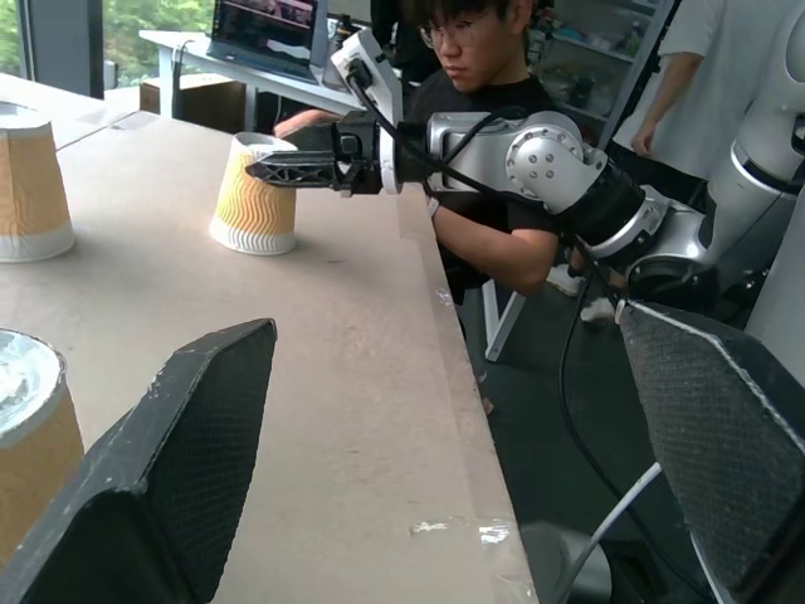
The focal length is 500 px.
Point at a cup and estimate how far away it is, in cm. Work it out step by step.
Pixel: (255, 213)
Opposite edges: (252, 134), (252, 253)
Size in the image = 253 − 134 = 119 px
Actual size ≈ 9.4 cm
Distance from the camera = focal length × actual size / size in the image = 500 × 9.4 / 119 = 39.5 cm
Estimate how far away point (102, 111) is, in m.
0.58
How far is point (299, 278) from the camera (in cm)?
39.5
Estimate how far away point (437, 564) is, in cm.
22.0
